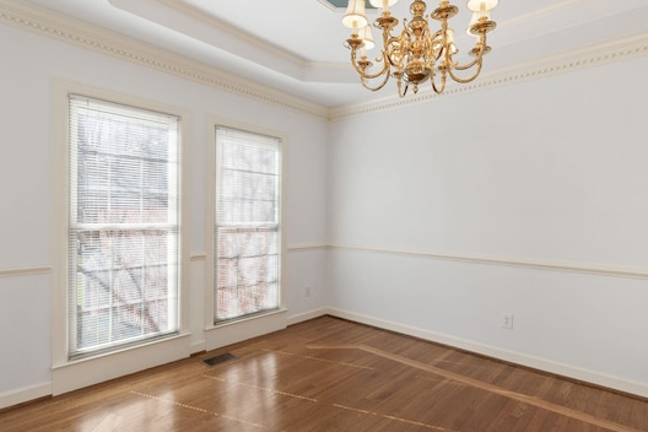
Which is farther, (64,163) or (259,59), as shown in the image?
(259,59)

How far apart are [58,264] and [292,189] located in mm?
2399

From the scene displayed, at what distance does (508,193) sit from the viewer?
3.35 m

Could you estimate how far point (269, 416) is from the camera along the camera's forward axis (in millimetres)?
2391

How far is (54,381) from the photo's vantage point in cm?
255

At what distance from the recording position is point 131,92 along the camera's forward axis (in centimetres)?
293

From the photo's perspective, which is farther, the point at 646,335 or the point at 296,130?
the point at 296,130

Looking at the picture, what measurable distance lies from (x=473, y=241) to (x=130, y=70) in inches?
132

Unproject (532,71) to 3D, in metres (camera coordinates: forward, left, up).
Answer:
(3.20, -1.78, 1.23)

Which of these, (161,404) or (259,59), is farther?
(259,59)

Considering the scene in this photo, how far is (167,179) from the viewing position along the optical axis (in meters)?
3.18

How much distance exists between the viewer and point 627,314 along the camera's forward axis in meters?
2.80

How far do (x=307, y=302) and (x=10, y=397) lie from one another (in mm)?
2836

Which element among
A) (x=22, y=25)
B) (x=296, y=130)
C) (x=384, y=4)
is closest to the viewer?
(x=384, y=4)

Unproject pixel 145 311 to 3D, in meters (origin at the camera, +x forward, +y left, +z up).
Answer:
(3.06, 1.50, -0.80)

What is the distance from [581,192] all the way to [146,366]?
3813mm

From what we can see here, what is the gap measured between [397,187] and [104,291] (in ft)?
9.73

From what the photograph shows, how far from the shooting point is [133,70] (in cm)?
294

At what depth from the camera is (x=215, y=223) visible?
3.55 m

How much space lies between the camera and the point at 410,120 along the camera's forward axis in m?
4.01

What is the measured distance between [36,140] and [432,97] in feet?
11.3

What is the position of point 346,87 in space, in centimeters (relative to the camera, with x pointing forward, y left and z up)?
(389, -24, 135)

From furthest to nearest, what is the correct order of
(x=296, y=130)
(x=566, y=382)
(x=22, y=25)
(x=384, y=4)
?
(x=296, y=130) → (x=566, y=382) → (x=22, y=25) → (x=384, y=4)
